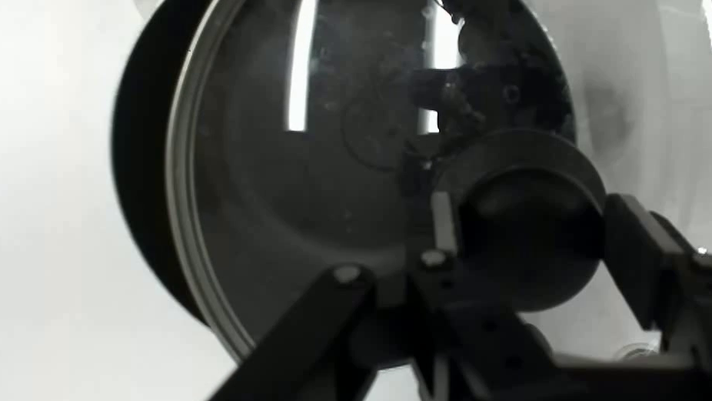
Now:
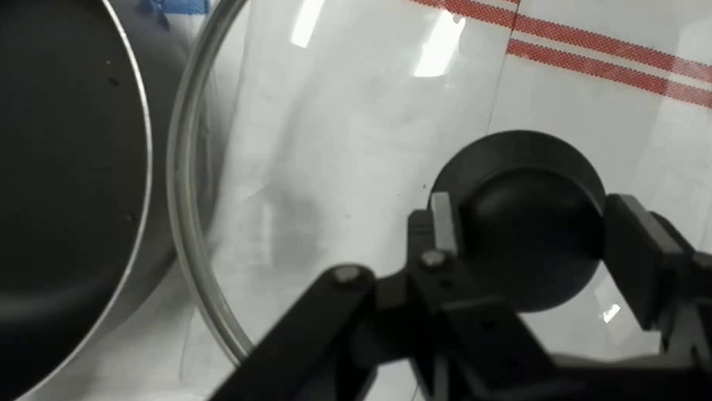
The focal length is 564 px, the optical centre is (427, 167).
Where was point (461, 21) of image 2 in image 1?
out of view
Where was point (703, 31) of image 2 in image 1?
out of view
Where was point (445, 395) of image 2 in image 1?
on the gripper
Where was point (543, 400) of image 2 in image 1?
on the gripper
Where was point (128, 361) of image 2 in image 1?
hidden
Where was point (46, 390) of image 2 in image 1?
hidden
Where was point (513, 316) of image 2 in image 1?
on the gripper
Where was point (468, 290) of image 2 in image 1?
on the gripper
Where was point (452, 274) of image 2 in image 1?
on the gripper
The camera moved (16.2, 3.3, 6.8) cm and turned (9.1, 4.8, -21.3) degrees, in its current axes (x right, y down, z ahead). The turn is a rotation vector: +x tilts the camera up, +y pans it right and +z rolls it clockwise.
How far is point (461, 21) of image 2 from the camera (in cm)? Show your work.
In image 1: out of view, so can't triangulate
Depth by eye ≈ 32.4 cm
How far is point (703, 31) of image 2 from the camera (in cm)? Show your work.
In image 1: out of view, so can't triangulate
Depth by eye ≈ 33.0 cm
